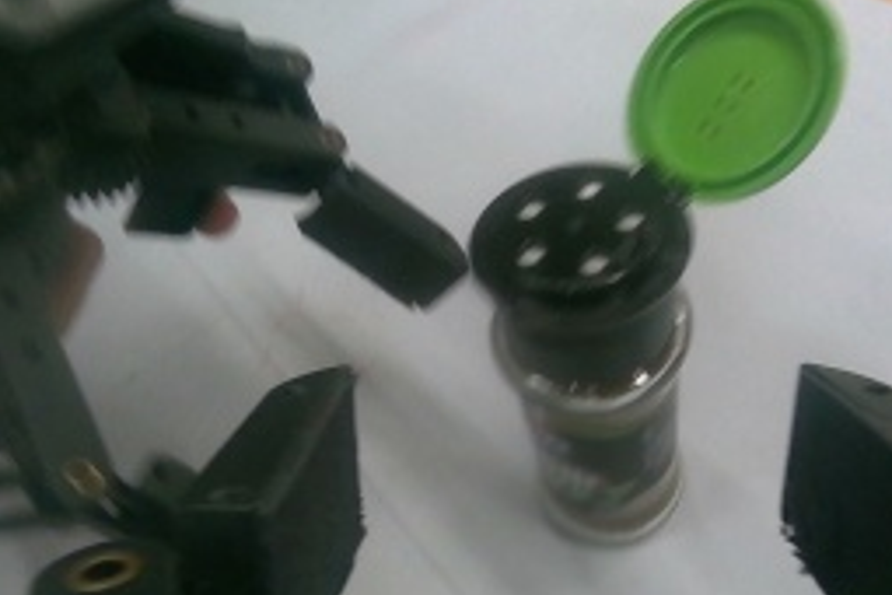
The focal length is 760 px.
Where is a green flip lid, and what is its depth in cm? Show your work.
Pixel: (736, 89)
Opposite edges: (673, 19), (806, 152)
Apparent span = √((806 − 673)² + (152 − 19)²) = 188 px
True span ≈ 3.6 cm
Distance from the camera = focal length × true span / apparent span = 760 × 3.6 / 188 = 14.6 cm
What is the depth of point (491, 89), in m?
0.336
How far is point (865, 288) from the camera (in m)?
0.245
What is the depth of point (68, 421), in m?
0.128
